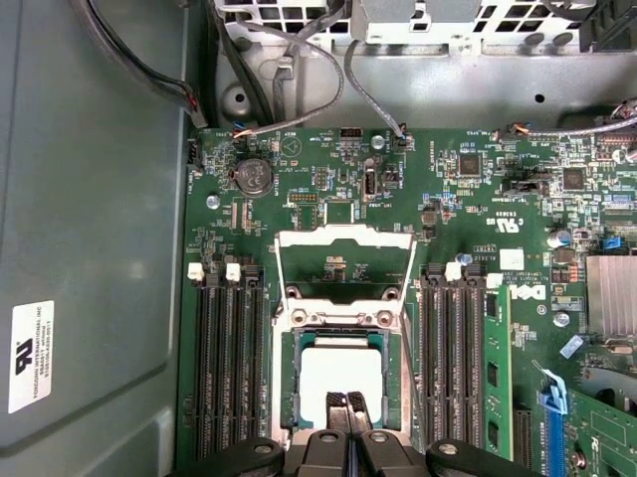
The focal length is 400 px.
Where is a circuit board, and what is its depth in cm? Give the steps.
Location: (503, 218)
Edges: (182, 296), (591, 305)
Size in pixels = sqrt((591 - 182)^2 + (305 - 296)^2) = 409 px
Physical size: about 22.7 cm
Depth = focal length * physical size / size in pixels = 400 * 22.7 / 409 = 22.2 cm
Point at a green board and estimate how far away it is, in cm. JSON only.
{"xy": [439, 188], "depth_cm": 22.3}
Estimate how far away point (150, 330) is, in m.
0.193
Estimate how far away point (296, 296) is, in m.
0.220
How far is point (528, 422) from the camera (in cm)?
20.1
